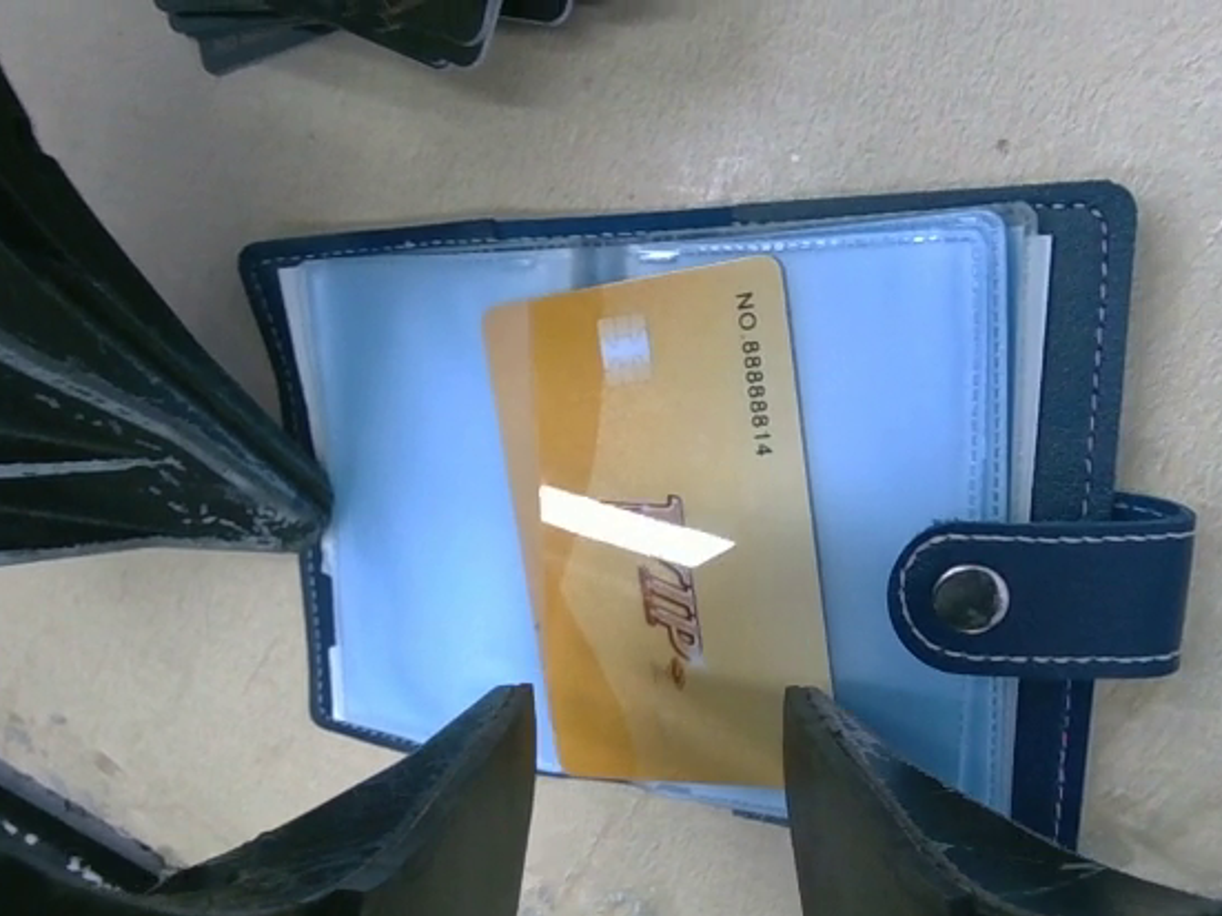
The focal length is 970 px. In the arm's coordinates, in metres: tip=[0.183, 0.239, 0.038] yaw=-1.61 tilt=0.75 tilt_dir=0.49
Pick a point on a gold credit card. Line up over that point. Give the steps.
Gold credit card: at (664, 511)
Going straight down, the gripper lands at: (702, 681)
Offset right in the image ≈ -0.007 m
Offset up in the image ≈ 0.029 m
Image right, in the arm's axes = (cos(yaw), sin(yaw)) = (cos(-1.61), sin(-1.61)) = (-0.039, -0.999)
Image up, in the arm's axes = (-sin(yaw), cos(yaw)) = (0.999, -0.039)
Move = offset right · image right + offset up · image up = -0.007 · (-0.039, -0.999) + 0.029 · (0.999, -0.039) = (0.029, 0.006) m
Target = tip + move = (0.183, 0.239) + (0.029, 0.006) = (0.212, 0.245) m
Distance to move = √(0.029² + 0.006²) = 0.030 m
Lined up to begin with (within 0.02 m)? 0.030 ≥ 0.02, so no
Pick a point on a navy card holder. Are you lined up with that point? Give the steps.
Navy card holder: at (1041, 588)
Going straight down, the gripper lands at: (702, 681)
Offset right in the image ≈ 0.053 m
Offset up in the image ≈ 0.023 m
Image right, in the arm's axes = (cos(yaw), sin(yaw)) = (cos(-1.61), sin(-1.61)) = (-0.039, -0.999)
Image up, in the arm's axes = (-sin(yaw), cos(yaw)) = (0.999, -0.039)
Move = offset right · image right + offset up · image up = 0.053 · (-0.039, -0.999) + 0.023 · (0.999, -0.039) = (0.021, -0.054) m
Target = tip + move = (0.183, 0.239) + (0.021, -0.054) = (0.204, 0.185) m
Distance to move = √(0.021² + (-0.054)²) = 0.058 m
Lined up (within 0.02 m)? 0.058 ≥ 0.02, so no
